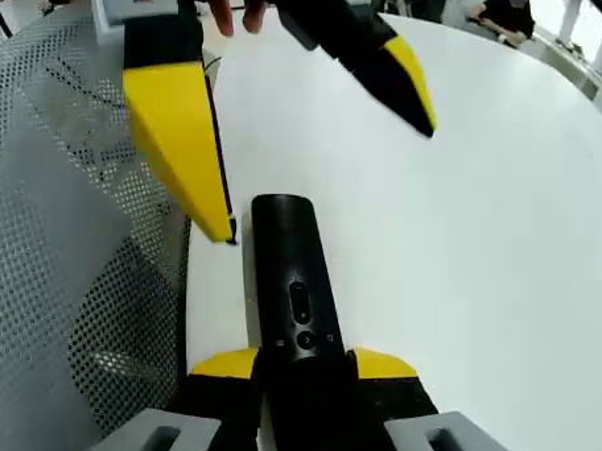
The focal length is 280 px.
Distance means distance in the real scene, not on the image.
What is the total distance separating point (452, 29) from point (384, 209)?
2.500ft

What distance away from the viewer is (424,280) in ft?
0.519

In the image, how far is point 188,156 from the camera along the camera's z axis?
0.228ft

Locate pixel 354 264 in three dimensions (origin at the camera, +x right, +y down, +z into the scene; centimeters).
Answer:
(3.2, 2.4, 16.4)

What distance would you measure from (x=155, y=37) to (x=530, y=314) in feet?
0.817

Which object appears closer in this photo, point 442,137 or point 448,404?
point 448,404

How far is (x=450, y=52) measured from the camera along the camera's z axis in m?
0.412

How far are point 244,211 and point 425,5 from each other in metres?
2.208

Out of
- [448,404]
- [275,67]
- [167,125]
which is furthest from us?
[275,67]

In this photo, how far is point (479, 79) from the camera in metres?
0.345

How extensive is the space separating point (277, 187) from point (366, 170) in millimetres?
70

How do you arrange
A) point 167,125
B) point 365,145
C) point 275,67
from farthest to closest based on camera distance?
point 275,67, point 365,145, point 167,125

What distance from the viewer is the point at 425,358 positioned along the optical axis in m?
0.131

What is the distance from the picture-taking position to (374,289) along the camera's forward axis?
155 mm

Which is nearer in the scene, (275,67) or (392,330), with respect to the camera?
(392,330)

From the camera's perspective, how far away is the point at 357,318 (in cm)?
14.6

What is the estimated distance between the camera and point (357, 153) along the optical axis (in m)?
0.218

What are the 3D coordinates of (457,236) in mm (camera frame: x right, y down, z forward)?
(111, 9, 176)

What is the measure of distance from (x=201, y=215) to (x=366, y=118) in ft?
0.718

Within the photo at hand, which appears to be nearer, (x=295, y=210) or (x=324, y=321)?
(x=324, y=321)

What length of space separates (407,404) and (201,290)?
12.5 cm

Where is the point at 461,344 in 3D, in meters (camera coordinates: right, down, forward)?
(0.094, 0.072, 0.134)

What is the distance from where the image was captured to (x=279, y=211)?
14.6 centimetres
